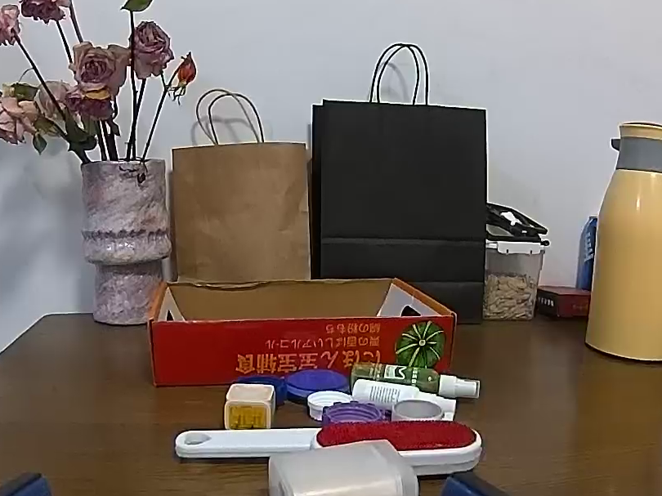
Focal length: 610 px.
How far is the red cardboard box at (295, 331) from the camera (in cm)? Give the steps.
Physical span ≈ 32.9 cm
Edge pixels: (150, 335), (453, 328)
Span in pixels = √((453 - 150)² + (335 - 328)²) = 303 px
Distance = focal length × physical span / span in pixels = 610 × 32.9 / 303 = 66.2 cm
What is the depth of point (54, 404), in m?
0.595
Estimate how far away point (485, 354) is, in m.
0.744
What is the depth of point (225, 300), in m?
0.854
